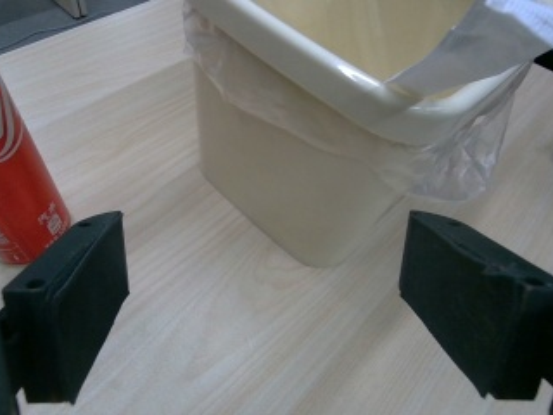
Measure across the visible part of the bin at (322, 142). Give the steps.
Actual span ≈ 18.6 cm
Edge pixels: (199, 133), (503, 133)
Apparent span = 503 − 199 = 304 px
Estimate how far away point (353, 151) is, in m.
0.165
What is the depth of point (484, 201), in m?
0.310
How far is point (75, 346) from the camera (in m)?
0.072
